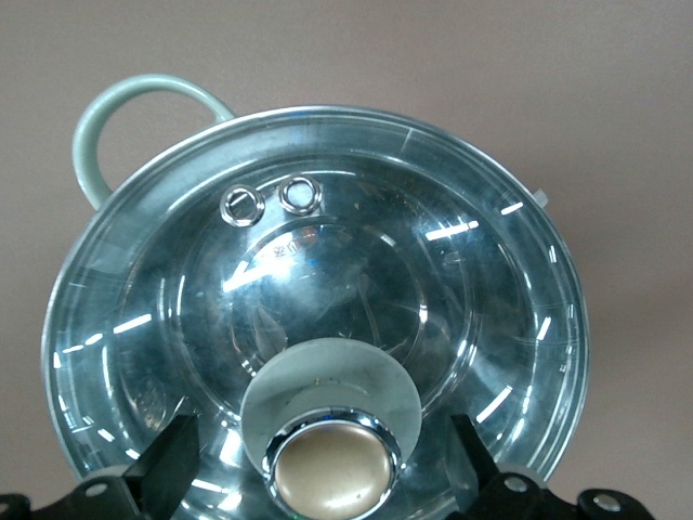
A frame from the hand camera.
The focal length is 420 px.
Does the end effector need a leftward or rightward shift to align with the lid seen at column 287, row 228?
Left.
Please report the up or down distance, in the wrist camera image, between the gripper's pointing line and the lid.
Up 0.076 m.
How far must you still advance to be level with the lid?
0.012 m.
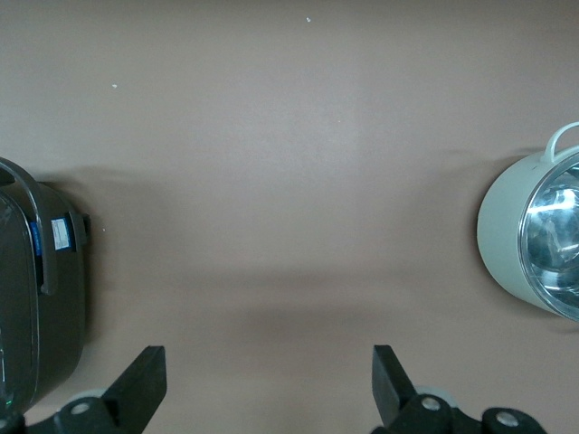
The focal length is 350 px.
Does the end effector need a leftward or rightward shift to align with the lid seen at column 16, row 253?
Left.
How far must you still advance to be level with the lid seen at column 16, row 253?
0.285 m.
